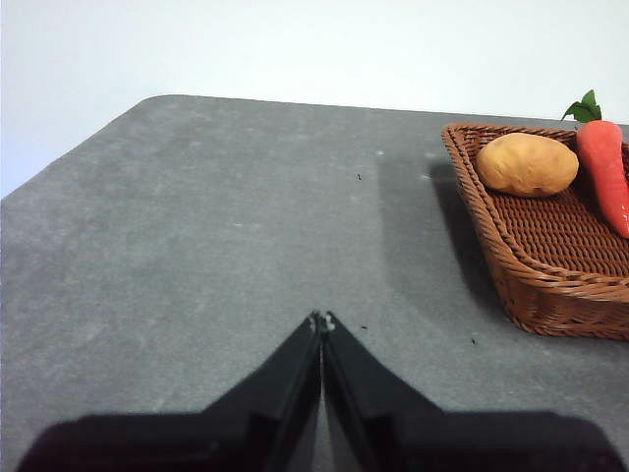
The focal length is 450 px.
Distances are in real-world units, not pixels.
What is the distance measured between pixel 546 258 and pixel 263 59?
0.525 metres

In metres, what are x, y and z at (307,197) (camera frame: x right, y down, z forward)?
(-0.015, -0.041, 0.460)

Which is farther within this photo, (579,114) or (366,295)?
(579,114)

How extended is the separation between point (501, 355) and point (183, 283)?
22.7cm

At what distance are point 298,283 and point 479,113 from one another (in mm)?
543

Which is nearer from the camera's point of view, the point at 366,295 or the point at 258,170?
the point at 366,295

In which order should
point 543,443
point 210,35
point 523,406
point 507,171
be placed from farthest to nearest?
point 210,35, point 507,171, point 523,406, point 543,443

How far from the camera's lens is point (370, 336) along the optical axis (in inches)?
11.70

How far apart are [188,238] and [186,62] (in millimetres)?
437

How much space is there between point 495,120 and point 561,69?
12.2cm

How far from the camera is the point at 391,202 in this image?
0.462 m

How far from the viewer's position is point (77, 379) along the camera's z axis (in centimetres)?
25.7

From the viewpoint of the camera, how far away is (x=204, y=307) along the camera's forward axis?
0.312 metres

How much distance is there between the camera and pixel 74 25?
68.3cm

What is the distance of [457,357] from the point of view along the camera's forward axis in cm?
28.6

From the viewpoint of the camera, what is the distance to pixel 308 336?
0.111 meters

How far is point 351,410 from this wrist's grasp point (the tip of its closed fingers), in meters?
0.051

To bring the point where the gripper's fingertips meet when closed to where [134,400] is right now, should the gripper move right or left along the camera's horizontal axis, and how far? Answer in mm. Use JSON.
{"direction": "left", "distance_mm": 103}

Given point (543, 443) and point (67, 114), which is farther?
point (67, 114)

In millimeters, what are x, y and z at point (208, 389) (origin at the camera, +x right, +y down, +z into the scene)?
(-64, 87, 255)

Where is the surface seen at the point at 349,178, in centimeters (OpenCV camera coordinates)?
(3.1, -6.6, 50.3)

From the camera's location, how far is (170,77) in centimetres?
72.0

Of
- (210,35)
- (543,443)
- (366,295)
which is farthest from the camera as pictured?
(210,35)

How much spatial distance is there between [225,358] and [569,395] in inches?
8.15

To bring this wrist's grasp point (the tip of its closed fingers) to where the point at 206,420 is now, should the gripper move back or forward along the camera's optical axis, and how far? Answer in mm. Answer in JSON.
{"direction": "back", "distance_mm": 76}

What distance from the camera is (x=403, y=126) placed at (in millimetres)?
673

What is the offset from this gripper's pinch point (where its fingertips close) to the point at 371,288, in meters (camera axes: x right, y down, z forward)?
(0.038, 0.013, 0.207)
